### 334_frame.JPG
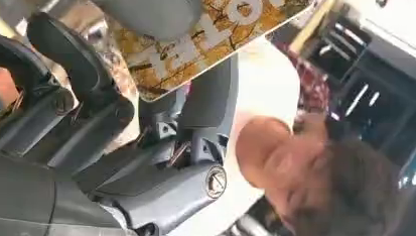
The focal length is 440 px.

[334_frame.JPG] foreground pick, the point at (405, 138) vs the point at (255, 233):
the point at (255, 233)
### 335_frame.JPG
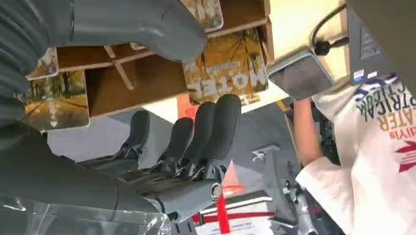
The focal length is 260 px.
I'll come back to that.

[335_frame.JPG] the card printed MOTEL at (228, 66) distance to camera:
0.19 m
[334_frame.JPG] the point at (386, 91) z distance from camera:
5.91 m
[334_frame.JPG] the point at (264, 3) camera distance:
0.12 m
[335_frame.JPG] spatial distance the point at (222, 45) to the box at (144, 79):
0.06 m
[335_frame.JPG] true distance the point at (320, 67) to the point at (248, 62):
0.31 m
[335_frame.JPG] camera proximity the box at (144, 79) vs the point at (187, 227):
the box at (144, 79)
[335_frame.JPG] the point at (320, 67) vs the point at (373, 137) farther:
the point at (373, 137)
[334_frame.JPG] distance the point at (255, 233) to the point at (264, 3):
1.95 m
